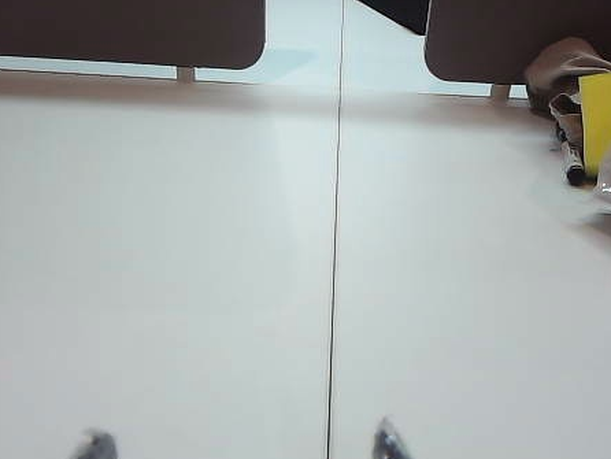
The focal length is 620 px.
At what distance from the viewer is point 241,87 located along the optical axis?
2.604 feet

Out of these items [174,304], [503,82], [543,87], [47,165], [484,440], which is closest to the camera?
[484,440]

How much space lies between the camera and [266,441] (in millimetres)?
304

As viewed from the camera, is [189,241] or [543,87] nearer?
[189,241]

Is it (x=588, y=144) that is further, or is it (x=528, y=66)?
(x=528, y=66)

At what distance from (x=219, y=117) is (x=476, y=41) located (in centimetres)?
32.5

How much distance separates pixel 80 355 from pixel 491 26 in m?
0.604

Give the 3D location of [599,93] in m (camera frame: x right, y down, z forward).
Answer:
(0.279, -0.129, 0.587)

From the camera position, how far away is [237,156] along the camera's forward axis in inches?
23.56

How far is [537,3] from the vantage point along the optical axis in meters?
0.711

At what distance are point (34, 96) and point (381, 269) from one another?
0.506 metres

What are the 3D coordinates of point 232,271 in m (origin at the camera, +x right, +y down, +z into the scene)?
(-0.050, 0.029, 0.427)

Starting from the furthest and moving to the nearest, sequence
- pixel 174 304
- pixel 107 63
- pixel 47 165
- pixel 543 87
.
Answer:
1. pixel 107 63
2. pixel 543 87
3. pixel 47 165
4. pixel 174 304

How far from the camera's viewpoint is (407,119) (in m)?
0.710

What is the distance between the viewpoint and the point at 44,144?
23.85 inches

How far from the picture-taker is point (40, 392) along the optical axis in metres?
0.326

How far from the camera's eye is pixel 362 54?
0.973 m

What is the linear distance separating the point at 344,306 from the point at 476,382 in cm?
9.4

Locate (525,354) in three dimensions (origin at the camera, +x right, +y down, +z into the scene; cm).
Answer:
(12.7, 7.2, 36.7)

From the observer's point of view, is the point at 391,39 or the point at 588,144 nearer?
the point at 588,144

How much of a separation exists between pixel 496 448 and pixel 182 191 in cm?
32.7

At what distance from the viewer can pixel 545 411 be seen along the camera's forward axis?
329 mm

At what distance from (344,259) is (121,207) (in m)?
0.188
